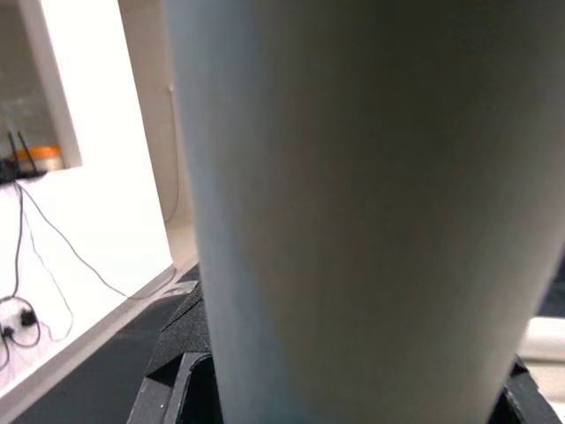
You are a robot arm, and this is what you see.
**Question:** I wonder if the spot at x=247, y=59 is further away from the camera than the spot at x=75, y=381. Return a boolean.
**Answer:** false

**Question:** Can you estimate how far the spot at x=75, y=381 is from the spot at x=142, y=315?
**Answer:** about 154 mm

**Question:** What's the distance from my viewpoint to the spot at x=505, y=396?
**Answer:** about 63 mm

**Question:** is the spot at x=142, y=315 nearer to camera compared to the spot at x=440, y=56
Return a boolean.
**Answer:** false

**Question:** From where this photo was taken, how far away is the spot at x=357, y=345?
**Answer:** about 51 mm

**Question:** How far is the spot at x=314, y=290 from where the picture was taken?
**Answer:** about 48 mm

